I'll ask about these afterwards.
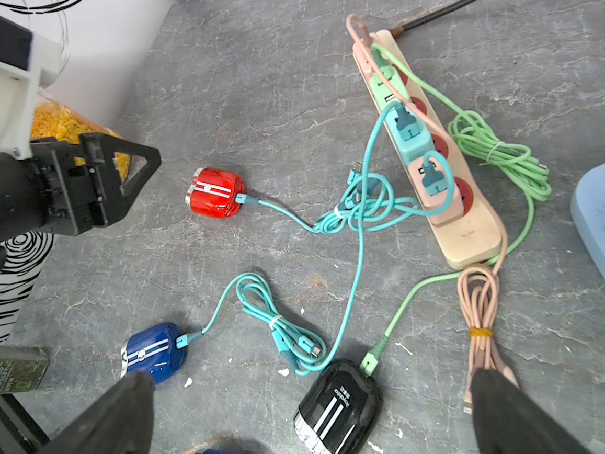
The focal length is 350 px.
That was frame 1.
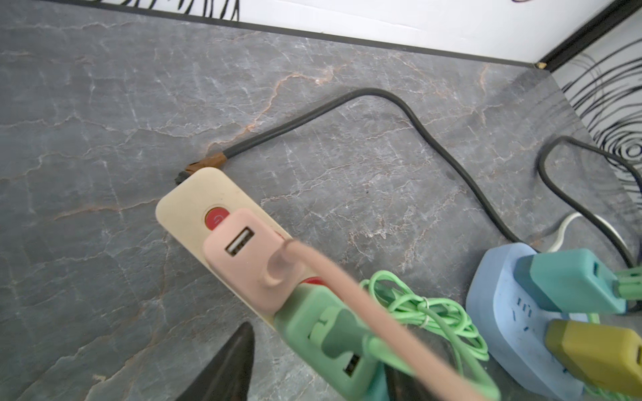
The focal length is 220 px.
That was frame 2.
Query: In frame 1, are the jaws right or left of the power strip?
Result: left
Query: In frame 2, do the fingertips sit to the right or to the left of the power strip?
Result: left
